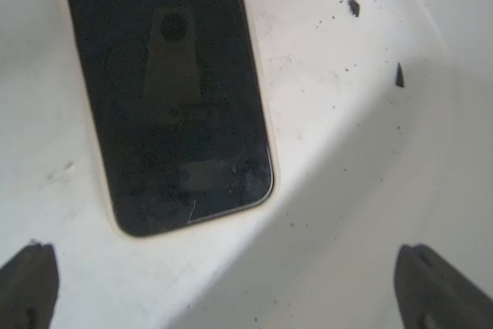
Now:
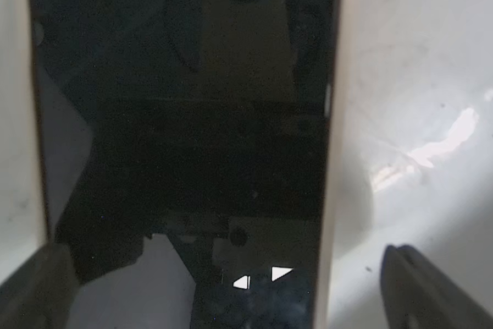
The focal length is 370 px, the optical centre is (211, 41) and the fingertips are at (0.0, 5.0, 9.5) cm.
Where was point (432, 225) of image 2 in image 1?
[307, 164]
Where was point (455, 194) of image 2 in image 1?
[317, 143]
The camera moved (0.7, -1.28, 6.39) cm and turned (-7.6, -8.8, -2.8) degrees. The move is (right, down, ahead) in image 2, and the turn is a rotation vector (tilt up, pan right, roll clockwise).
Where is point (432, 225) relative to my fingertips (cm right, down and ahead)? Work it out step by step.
In image 1: (307, 164)
Lens distortion: small
Without the rotation = (307, 164) rotated by (7.6, 8.8, 2.8) degrees = (361, 122)
Parallax in y = 122 - 225 = -103 px
Pixels from centre = 122 - 41 = 81 px
Depth = (focal length * move down - pixels from centre * move ahead) / parallax = (370 * (-1.28) - 81 * 6.39) / (-103) = (-473.6 - 517.59) / (-103) = -991.19 / (-103) = 9.6 cm
Right of the camera ~ 5.7 cm
Down from the camera ~ 4.5 cm
Offset = (right, down, depth) - fingertips = (5.7, 4.5, 9.6) - (0.0, 5.0, 9.5) = (5.7, -0.5, 0.1) cm
Is that point where the fingertips would close? no
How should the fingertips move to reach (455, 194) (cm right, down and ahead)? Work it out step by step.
In image 1: (317, 143)
Lens distortion: small
Without the rotation = (317, 143) rotated by (7.6, 8.8, 2.8) degrees = (374, 102)
Parallax in y = 102 - 194 = -92 px
Pixels from centre = 102 - 41 = 61 px
Depth = (focal length * move down - pixels from centre * move ahead) / parallax = (370 * (-1.28) - 61 * 6.39) / (-92) = (-473.6 - 389.79) / (-92) = -863.39 / (-92) = 9.4 cm
Right of the camera ~ 6.2 cm
Down from the camera ~ 3.6 cm
Offset = (right, down, depth) - fingertips = (6.2, 3.6, 9.4) - (0.0, 5.0, 9.5) = (6.2, -1.4, -0.1) cm
Is that point where the fingertips would close? no
